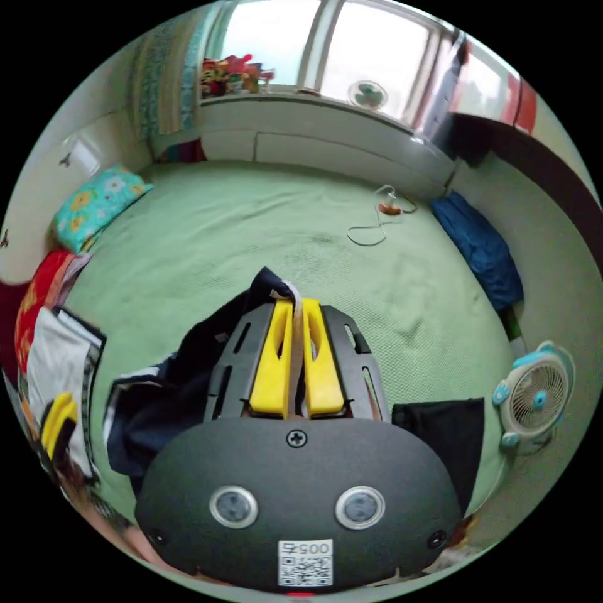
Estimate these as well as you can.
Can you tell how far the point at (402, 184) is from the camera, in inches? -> roughly 32.9 inches
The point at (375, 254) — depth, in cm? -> roughly 46.4 centimeters
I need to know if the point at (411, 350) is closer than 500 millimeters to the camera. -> yes
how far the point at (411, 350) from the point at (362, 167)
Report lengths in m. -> roughly 1.020 meters
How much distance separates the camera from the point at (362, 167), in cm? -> roughly 79.5 centimeters
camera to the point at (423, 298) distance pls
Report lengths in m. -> roughly 0.400 meters
